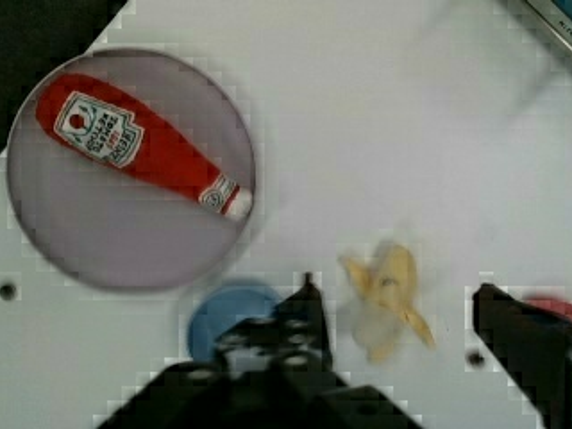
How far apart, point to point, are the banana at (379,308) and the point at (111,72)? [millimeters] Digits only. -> 358
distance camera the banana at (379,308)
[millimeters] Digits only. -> 569
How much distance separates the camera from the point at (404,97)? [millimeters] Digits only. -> 576
